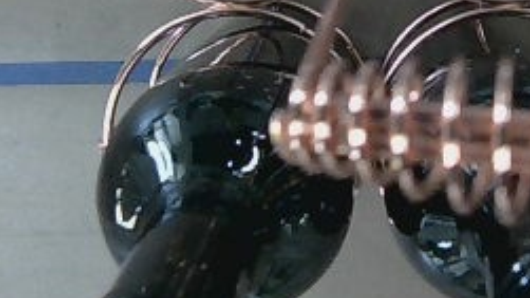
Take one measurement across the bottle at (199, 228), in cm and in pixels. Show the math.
True size ≈ 6.8 cm
Opposite edges: (99, 214), (339, 248)
Apparent size = √((339 − 99)² + (248 − 214)²) = 242 px
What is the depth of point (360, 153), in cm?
10.9
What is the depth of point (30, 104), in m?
0.43
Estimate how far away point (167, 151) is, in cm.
26.4
